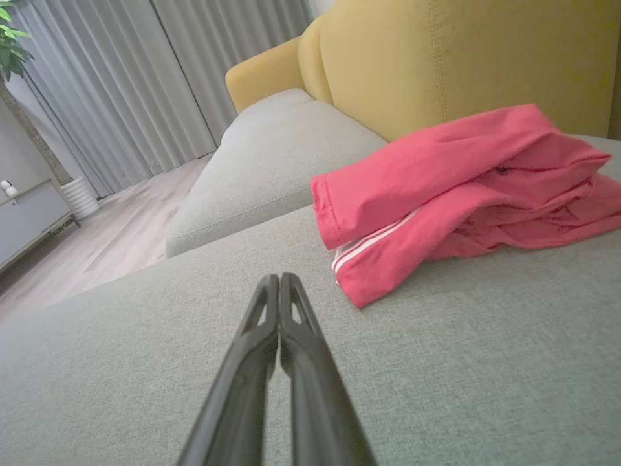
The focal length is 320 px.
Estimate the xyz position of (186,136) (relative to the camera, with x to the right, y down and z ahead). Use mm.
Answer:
(-1446, -1130, 3678)

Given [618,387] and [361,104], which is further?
[361,104]

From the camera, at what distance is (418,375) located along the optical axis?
18.8 cm

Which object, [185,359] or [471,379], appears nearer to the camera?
[471,379]

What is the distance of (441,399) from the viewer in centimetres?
17.4

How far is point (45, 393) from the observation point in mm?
264

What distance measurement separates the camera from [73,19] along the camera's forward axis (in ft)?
9.817

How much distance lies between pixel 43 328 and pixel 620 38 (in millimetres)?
966

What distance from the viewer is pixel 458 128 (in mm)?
284

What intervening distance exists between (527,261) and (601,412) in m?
0.111

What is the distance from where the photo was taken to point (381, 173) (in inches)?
10.97

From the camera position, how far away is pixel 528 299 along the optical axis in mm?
212

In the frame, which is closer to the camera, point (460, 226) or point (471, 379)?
point (471, 379)

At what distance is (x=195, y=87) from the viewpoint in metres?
3.470

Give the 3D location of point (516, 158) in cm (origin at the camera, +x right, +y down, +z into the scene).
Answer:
(14.3, -5.1, 23.9)

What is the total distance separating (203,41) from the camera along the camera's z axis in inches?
129.65

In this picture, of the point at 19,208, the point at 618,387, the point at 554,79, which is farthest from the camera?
the point at 19,208

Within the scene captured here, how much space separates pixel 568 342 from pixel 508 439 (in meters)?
0.068

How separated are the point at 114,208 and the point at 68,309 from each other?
120.38 inches

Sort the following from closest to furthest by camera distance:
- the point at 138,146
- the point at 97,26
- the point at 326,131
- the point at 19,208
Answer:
the point at 326,131 < the point at 19,208 < the point at 97,26 < the point at 138,146

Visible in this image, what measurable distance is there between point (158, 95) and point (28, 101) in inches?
51.89

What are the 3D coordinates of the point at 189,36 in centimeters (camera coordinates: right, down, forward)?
(-123.5, -199.9, 325.2)

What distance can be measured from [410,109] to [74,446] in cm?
68.0
